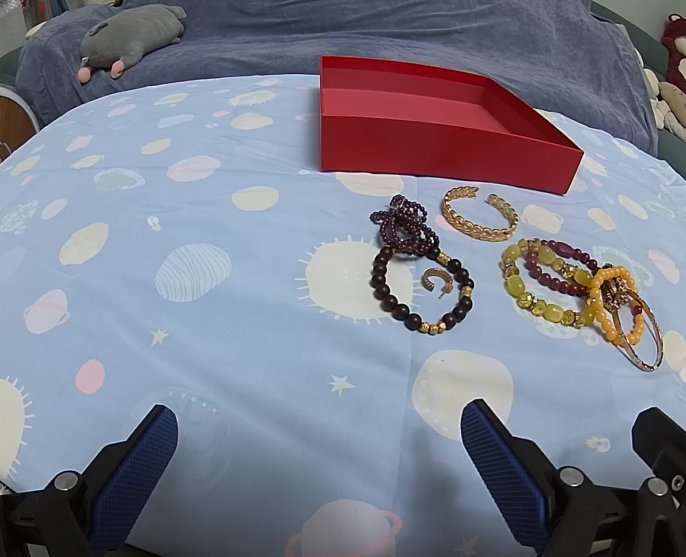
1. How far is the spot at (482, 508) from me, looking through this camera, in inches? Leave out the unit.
4.5
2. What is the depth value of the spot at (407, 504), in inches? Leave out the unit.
4.6
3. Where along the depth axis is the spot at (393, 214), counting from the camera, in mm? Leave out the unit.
225
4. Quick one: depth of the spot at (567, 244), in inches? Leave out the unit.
9.1
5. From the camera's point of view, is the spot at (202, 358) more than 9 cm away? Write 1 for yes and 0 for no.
1
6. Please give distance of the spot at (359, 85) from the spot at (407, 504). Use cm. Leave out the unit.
47.0
